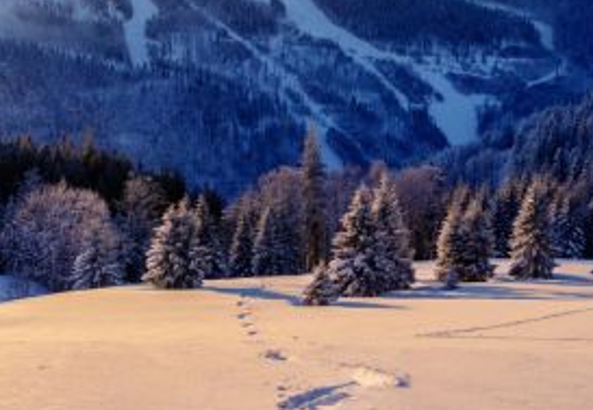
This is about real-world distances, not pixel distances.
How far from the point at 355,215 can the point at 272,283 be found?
785 centimetres

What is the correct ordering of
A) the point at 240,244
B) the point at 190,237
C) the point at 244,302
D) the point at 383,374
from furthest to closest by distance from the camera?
the point at 240,244 → the point at 190,237 → the point at 244,302 → the point at 383,374

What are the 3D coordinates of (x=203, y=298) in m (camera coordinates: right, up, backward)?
(-4.79, -4.76, -39.56)

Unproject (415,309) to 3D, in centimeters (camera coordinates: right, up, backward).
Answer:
(514, -455, -3452)

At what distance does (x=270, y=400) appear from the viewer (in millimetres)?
14269

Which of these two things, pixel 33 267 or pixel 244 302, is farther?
pixel 33 267

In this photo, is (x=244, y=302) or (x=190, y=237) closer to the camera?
(x=244, y=302)

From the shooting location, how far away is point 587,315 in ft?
100

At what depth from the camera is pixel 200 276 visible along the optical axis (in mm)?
45349

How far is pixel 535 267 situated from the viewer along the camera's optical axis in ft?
184

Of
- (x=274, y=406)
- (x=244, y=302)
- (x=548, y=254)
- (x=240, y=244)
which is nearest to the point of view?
(x=274, y=406)

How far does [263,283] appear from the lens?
50.1 m

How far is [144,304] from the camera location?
120 feet

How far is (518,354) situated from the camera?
19.8 m

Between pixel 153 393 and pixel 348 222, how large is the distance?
31.7 m

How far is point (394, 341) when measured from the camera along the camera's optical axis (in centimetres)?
2250

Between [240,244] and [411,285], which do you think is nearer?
[411,285]

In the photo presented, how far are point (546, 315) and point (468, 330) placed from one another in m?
6.07

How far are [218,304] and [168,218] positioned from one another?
10832 millimetres

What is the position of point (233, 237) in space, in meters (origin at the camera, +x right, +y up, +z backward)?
(-5.96, -3.07, -72.58)

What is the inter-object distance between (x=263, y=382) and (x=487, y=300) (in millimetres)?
24539

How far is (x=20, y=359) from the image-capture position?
17137 millimetres

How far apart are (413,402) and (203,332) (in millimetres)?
12038
